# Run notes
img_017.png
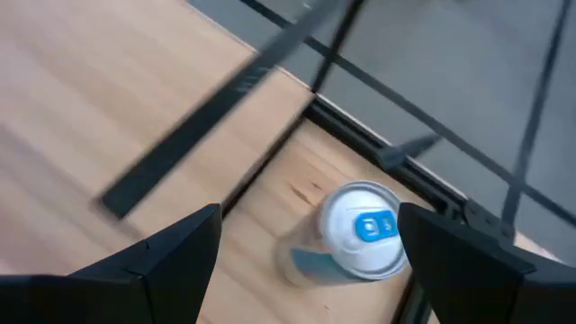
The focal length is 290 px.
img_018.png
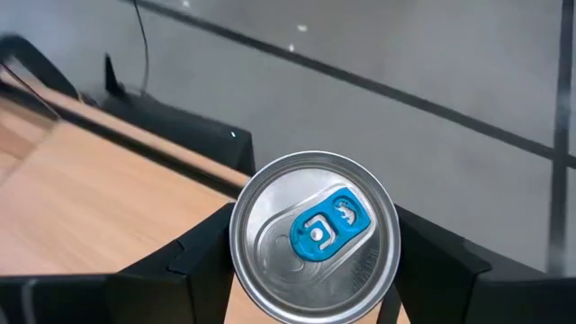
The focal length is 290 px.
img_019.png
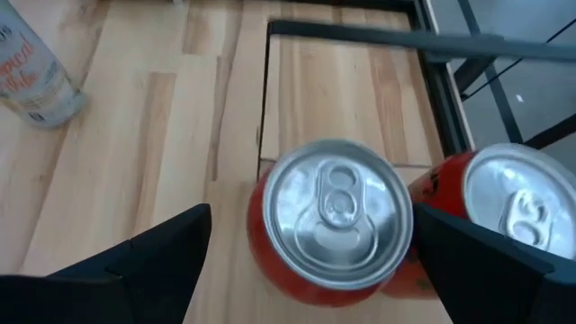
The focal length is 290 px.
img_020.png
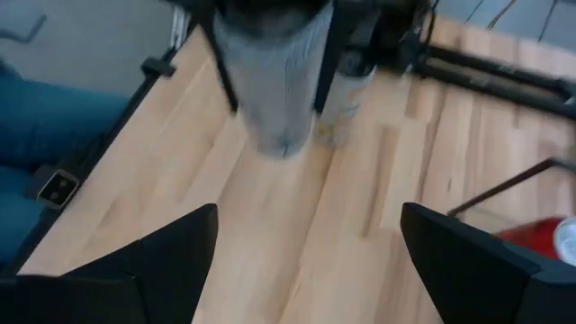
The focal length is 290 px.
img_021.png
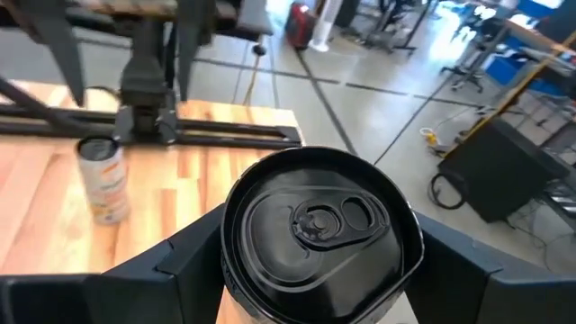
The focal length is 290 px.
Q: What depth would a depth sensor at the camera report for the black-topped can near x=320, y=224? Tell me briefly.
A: It's roughly 8.6 cm from the lens.
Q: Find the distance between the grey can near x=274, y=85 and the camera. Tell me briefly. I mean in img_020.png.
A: It's 15.6 cm away.
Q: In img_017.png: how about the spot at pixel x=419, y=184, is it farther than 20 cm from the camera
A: yep
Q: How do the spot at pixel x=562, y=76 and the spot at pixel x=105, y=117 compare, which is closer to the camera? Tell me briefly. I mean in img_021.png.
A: I'd say the spot at pixel x=105, y=117.
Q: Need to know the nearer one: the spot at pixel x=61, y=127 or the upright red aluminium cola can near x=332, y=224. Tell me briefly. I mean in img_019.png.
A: The upright red aluminium cola can near x=332, y=224 sits closer.
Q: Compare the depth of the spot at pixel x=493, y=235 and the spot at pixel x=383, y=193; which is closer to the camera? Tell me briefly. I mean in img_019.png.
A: The spot at pixel x=493, y=235 is in front.
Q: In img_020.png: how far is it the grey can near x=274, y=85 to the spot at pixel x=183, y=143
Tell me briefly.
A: It's about 34.0 cm.
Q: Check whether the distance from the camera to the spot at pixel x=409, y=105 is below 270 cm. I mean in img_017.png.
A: yep
